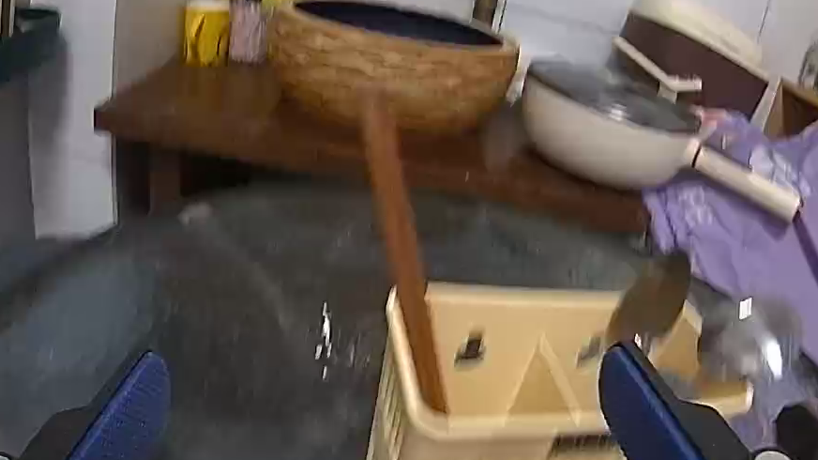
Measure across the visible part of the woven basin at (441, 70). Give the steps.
Real size ≈ 35.0 cm
Opposite edges: (268, 50), (509, 82)
Size in the image = √((509 − 268)² + (82 − 50)²) = 243 px
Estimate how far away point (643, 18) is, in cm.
93.2
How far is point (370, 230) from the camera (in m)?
0.576
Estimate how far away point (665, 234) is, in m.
0.742
